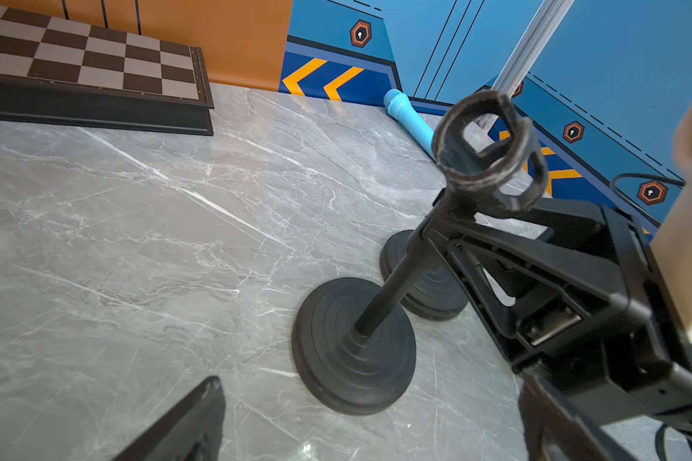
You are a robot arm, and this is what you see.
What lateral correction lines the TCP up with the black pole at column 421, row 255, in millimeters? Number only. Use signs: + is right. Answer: 26
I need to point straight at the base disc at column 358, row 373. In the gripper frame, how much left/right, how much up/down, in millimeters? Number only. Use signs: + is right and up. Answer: (-13, -120)
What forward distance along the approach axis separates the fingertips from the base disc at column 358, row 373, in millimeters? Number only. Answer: 98
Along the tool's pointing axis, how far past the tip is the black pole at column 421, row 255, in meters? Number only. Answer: 0.083
